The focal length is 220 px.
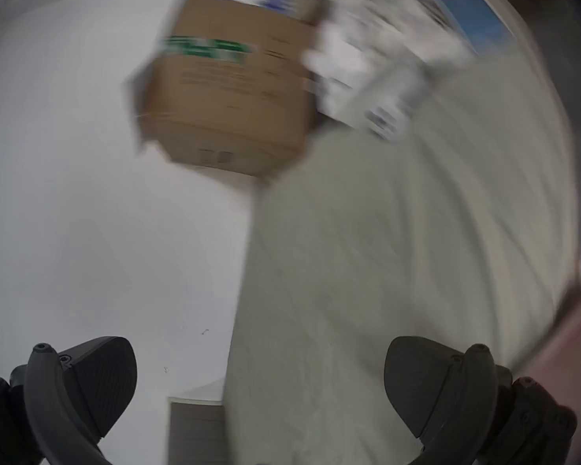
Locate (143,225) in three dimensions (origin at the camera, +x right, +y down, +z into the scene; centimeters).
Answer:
(-75.8, -3.8, 98.9)

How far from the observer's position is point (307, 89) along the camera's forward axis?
61.7 cm

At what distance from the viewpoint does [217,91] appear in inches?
20.30

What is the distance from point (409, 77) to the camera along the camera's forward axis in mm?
253

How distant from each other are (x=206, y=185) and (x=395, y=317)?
1072 millimetres

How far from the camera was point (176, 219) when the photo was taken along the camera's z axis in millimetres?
1056

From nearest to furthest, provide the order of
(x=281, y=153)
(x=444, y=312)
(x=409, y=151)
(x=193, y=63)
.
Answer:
(x=444, y=312)
(x=409, y=151)
(x=193, y=63)
(x=281, y=153)

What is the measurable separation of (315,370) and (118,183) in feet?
3.936

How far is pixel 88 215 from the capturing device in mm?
853

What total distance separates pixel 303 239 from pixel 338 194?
172 millimetres

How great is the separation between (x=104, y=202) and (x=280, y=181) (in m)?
0.929

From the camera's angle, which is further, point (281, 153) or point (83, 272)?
point (83, 272)

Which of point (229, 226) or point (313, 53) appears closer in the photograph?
point (313, 53)

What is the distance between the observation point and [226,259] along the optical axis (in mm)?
1180

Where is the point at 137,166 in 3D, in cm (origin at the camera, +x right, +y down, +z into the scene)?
(-78.1, -35.1, 94.1)

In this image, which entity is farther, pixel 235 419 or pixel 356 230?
pixel 235 419

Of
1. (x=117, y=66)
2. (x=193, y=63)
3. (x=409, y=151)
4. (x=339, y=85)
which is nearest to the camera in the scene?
(x=409, y=151)

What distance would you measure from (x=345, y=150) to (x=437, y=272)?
1.017 feet

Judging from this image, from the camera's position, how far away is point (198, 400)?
1.150 metres

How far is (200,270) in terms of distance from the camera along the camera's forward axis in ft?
3.711

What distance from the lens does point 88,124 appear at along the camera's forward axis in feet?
2.554

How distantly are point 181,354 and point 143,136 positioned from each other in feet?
4.013

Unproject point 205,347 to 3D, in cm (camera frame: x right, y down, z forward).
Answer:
(-50.2, 70.9, 118.2)
